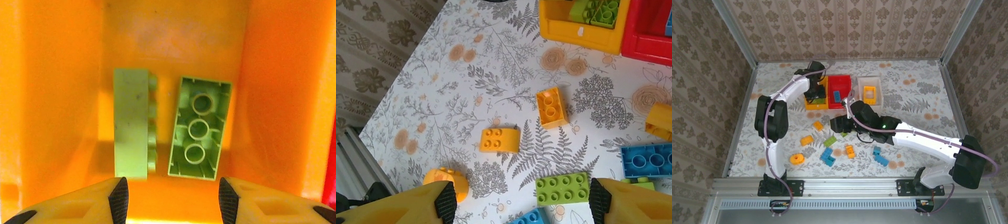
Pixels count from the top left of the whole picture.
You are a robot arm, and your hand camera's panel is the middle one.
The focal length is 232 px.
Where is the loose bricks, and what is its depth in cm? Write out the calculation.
Location: (551, 106)
Endpoints: (546, 89), (556, 127)
Size in pixels = √((556 − 546)² + (127 − 89)²) = 39 px
Actual size ≈ 5.1 cm
Depth = focal length × actual size / size in pixels = 232 × 5.1 / 39 = 30.3 cm
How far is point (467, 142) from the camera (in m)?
0.371
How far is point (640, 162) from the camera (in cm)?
23.1
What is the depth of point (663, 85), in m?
0.267
